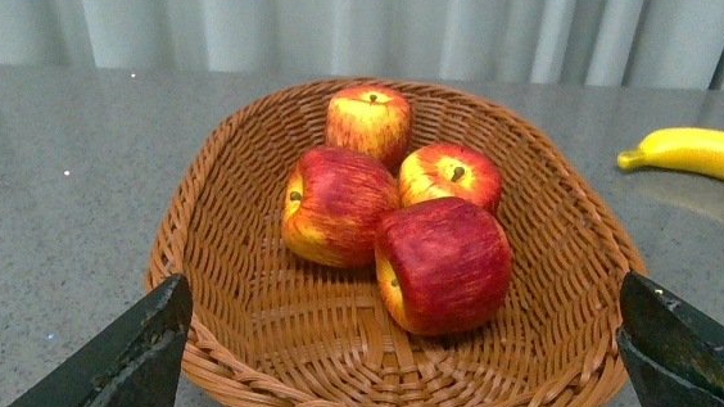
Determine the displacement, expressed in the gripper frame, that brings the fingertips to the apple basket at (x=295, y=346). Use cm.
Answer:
3.7 cm left / 13.8 cm down / 10.6 cm forward
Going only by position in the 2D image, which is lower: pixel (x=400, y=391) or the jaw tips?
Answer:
pixel (x=400, y=391)
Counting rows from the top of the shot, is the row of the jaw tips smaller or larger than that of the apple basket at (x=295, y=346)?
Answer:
smaller
